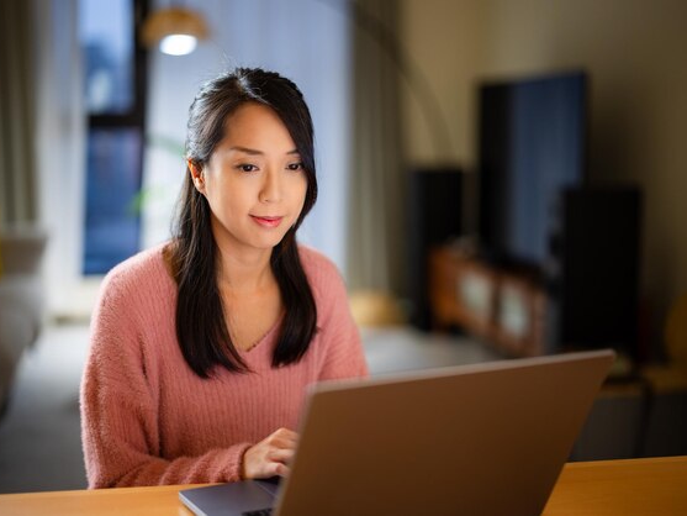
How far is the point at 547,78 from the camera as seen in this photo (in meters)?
3.93

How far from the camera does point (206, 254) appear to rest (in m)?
1.44

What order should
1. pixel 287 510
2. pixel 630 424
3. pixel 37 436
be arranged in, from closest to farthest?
pixel 287 510
pixel 630 424
pixel 37 436

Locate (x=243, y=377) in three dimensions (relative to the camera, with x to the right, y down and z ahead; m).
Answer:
(-0.16, 0.19, 1.44)

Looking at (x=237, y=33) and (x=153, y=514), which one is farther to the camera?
(x=237, y=33)

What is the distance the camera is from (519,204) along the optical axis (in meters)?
4.29

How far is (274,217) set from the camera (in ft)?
4.43

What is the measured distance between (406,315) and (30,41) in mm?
2578

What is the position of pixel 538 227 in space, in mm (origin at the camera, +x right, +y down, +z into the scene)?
(866, -134, 4074)

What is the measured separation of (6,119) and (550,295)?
315cm

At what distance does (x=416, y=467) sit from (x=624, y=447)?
1560mm

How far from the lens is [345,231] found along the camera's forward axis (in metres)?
5.37

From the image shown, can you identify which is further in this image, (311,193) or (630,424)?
(630,424)

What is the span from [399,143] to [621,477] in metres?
4.28

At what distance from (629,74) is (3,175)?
10.9ft

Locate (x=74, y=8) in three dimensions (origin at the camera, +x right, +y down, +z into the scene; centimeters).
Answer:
(-146, -136, 501)

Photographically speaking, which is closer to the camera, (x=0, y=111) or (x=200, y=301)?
(x=200, y=301)

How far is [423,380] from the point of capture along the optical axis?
2.79 feet

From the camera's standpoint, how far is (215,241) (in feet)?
4.79

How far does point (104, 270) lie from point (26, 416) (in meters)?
2.27

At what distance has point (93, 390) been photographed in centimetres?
134

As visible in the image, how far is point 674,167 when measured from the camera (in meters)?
3.44

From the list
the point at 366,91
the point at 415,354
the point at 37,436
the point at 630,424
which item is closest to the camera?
the point at 630,424
